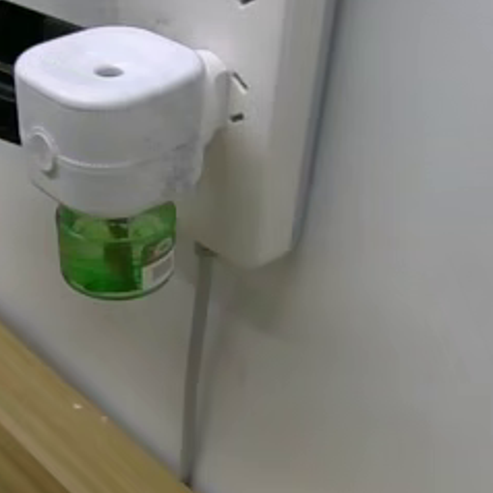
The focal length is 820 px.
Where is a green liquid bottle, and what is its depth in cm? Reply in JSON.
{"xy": [114, 257], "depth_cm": 28.1}
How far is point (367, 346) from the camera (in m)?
0.337
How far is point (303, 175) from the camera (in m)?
0.307
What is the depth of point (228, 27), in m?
0.285
